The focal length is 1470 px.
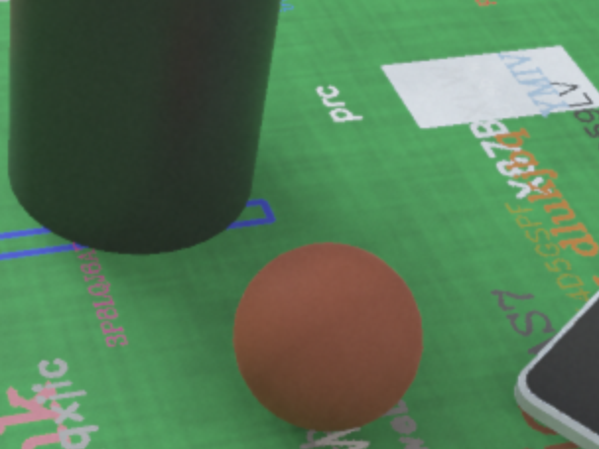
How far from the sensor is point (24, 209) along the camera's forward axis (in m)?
0.514

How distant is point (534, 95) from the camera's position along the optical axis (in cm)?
60.7

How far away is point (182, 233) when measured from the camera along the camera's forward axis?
0.505 metres

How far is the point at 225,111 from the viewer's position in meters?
0.478

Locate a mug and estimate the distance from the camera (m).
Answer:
(134, 64), 0.451 m

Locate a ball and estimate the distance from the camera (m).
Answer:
(328,337), 0.421 m

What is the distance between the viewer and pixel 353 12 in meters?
0.635

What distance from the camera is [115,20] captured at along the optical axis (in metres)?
0.441

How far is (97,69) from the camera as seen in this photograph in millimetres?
454
